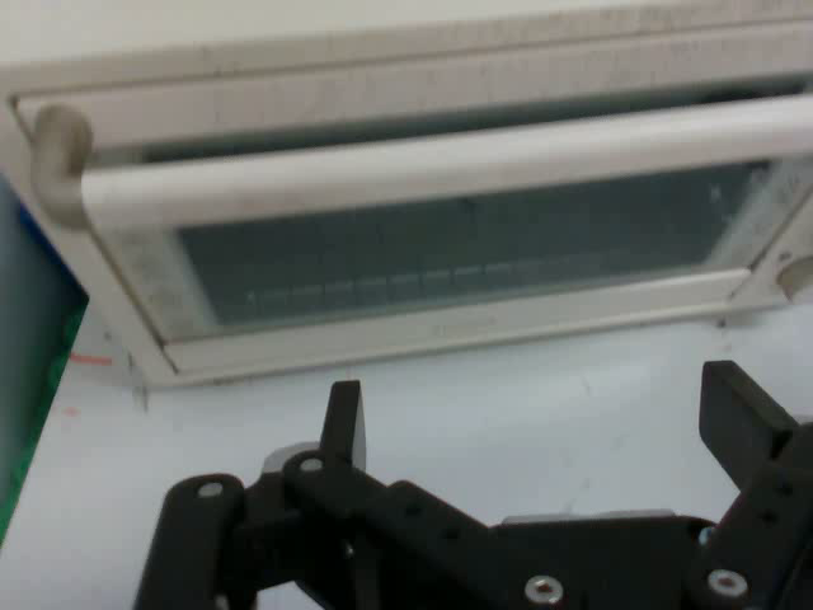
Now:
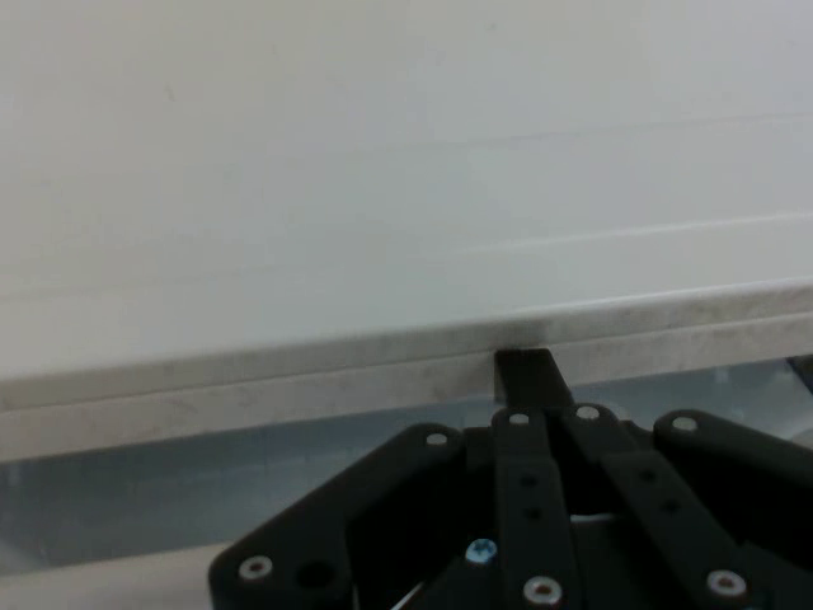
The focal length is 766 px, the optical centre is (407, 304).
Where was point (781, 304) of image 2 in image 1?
[703, 18]
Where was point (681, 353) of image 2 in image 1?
[647, 68]
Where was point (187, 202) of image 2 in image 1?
out of view
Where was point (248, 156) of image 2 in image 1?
out of view
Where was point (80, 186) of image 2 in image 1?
out of view
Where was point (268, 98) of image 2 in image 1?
out of view
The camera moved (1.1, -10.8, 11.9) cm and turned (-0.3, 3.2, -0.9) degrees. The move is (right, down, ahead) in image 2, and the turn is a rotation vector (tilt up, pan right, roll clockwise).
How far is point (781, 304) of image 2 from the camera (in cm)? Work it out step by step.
In image 1: (703, 18)
Lens distortion: small
With the camera's turn undone = (703, 18) rotated by (0.3, -3.2, 0.9) degrees = (660, 23)
Disparity in y = 23 - 304 = -281 px
Pixels from centre = 23 - 304 = -281 px
Depth = (focal length × move down - pixels from centre × move ahead) / disparity = (766 × (-10.8) - (-281) × 11.9) / (-281) = (-8272.8 - (-3343.9)) / (-281) = -4928.9 / (-281) = 17.5 cm
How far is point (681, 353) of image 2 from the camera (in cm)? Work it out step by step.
In image 1: (647, 68)
Lens distortion: small
With the camera's turn undone = (647, 68) rotated by (0.3, -3.2, 0.9) degrees = (605, 71)
Disparity in y = 71 - 353 = -282 px
Pixels from centre = 71 - 304 = -233 px
Depth = (focal length × move down - pixels from centre × move ahead) / disparity = (766 × (-10.8) - (-233) × 11.9) / (-282) = (-8272.8 - (-2772.7)) / (-282) = -5500.1 / (-282) = 19.5 cm
